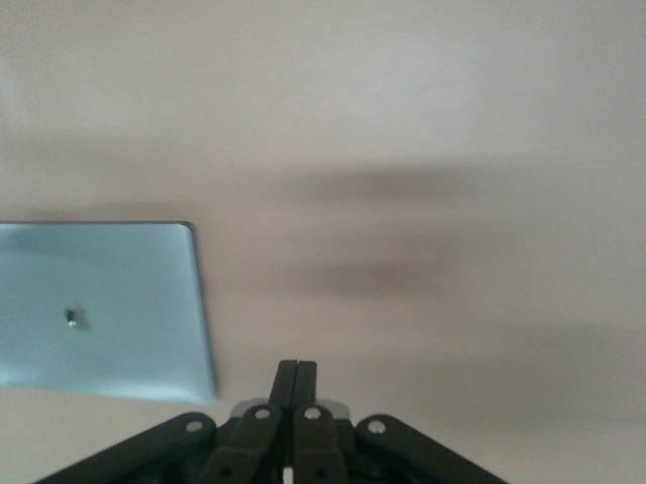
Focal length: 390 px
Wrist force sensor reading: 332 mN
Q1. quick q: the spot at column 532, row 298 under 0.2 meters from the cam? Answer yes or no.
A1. No

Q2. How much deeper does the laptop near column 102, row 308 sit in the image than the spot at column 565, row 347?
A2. 0.068 meters

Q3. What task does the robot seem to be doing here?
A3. Unclear, possibly approaching a laptop

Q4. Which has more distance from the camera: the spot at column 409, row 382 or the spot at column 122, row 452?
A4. The spot at column 409, row 382

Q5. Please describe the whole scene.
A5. A closed laptop with a shiny logo on its lid lies on a pale, smooth surface, partly cut off by the left edge of the photo. A black gripper with its fingers together reaches in from the bottom. The rest of the surface is bare apart from soft shadows and reflections.

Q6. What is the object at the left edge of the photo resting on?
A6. A pale, smooth surface

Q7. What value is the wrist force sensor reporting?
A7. The wrist force sensor is reporting 332 mN.

